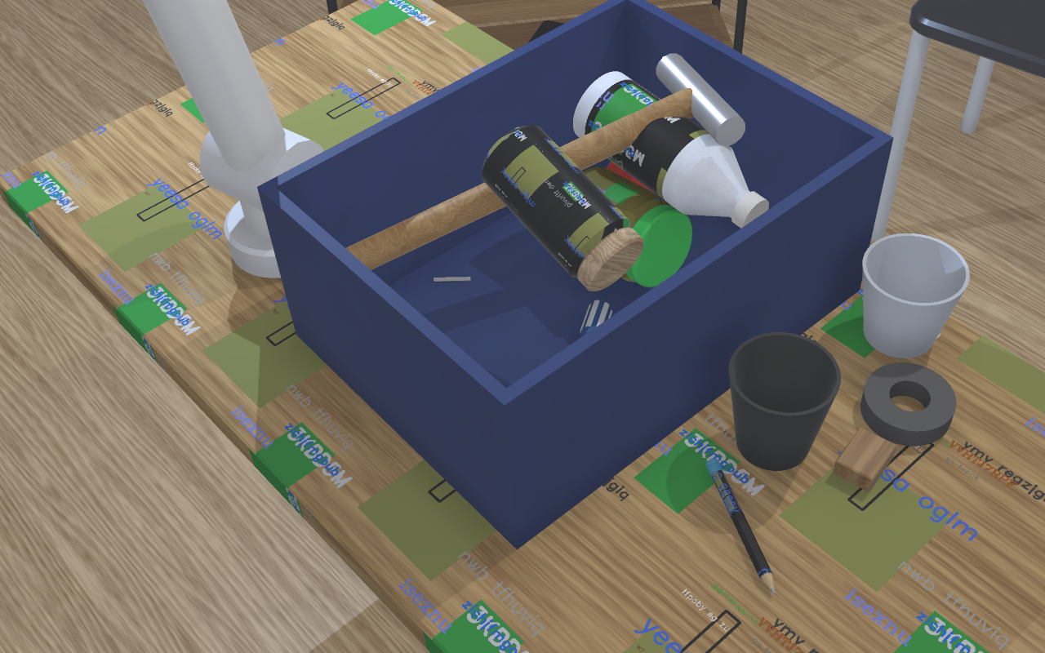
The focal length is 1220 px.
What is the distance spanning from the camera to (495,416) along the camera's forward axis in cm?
81.5

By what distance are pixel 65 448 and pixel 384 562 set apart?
1.206m

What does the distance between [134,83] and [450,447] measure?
197.2cm

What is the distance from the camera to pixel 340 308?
94.9 centimetres

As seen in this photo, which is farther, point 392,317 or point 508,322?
point 508,322

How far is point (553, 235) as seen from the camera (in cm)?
92.3

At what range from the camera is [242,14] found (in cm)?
279.0

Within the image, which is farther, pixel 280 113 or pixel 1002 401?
pixel 280 113

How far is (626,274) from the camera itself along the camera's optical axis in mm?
1038

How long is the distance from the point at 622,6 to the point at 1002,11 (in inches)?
39.17

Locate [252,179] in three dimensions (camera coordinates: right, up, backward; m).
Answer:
(-0.231, 0.126, -1.051)

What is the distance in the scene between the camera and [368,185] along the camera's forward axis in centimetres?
102.2

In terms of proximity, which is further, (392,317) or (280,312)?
(280,312)

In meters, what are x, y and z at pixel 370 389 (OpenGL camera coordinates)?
(-0.124, -0.051, -0.995)

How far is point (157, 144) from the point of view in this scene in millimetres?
1274

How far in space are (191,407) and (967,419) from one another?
1352 mm

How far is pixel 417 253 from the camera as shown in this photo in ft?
3.651
